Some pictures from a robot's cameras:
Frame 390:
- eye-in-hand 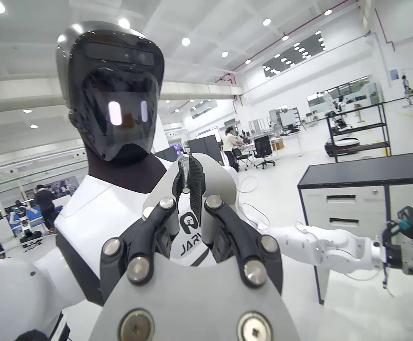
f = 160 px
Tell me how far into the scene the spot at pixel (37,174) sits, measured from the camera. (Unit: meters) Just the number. 4.89
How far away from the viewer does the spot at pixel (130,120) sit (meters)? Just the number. 0.27
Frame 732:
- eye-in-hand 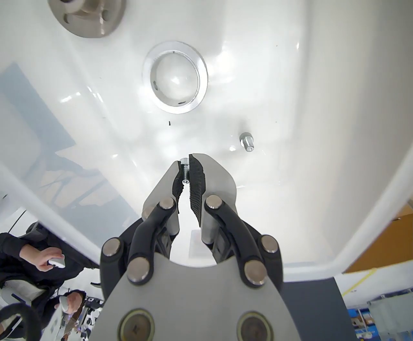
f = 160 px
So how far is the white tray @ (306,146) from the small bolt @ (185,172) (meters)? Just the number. 0.13
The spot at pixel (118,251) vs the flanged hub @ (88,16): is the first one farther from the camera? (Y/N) N.
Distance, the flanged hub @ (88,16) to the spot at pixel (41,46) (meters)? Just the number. 0.06
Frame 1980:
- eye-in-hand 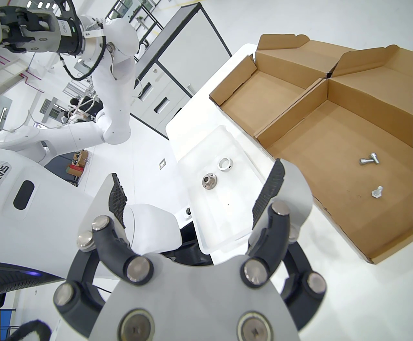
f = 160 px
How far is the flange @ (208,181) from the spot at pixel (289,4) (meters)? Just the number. 2.57
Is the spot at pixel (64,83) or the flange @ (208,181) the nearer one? flange @ (208,181)
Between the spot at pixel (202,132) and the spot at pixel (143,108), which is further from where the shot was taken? spot at pixel (143,108)
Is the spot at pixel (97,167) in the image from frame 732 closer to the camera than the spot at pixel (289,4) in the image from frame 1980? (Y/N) Y.
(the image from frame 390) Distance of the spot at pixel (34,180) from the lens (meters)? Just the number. 4.84
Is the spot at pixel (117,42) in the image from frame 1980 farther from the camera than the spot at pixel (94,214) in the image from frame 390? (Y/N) Y.
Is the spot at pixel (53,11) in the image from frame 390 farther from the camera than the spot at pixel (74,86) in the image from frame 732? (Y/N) Y.
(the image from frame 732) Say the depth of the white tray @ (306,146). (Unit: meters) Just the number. 0.15
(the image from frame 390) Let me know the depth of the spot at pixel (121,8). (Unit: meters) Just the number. 2.77
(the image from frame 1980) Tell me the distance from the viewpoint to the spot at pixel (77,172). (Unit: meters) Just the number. 4.97
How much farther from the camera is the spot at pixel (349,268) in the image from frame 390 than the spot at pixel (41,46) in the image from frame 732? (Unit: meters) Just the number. 0.22
